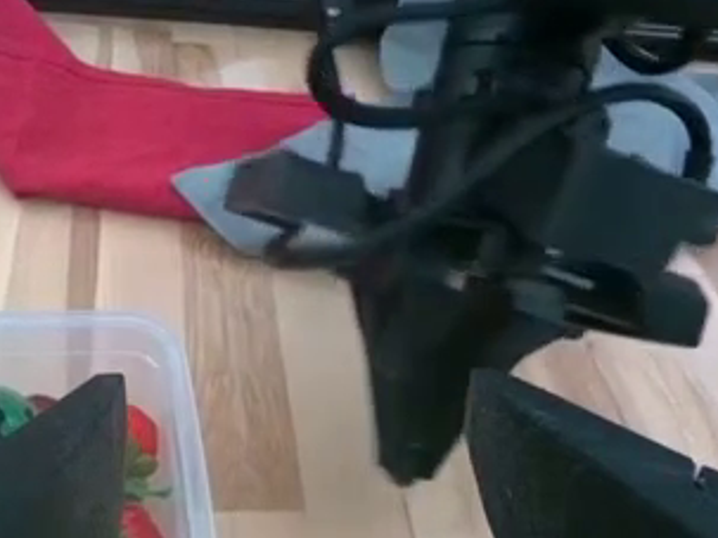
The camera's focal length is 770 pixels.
> I want to know how far the spot at (648, 228) is from the camera.
a) 545 millimetres
b) 240 millimetres
c) 820 millimetres
d) 362 millimetres
b)
> Find the depth of the spot at (382, 169).
a) 54 millimetres
b) 223 millimetres
c) 454 millimetres
d) 109 millimetres
c)
> How much extra distance from the camera does the spot at (671, 8) have compared with the spot at (581, 451)?
a) 76 millimetres
b) 139 millimetres
b)
> What's the 3D distance the spot at (195, 487) to the spot at (648, 228)?
a) 262 millimetres
b) 163 millimetres
b)
> How much distance separates the camera from the spot at (276, 392)?
a) 566 millimetres
b) 353 millimetres
b)
> Distance of the spot at (171, 465) from the lens?
a) 179 millimetres
b) 264 millimetres
b)
> What's the range from the camera to the spot at (195, 487)?
a) 257 millimetres
b) 118 millimetres
a)
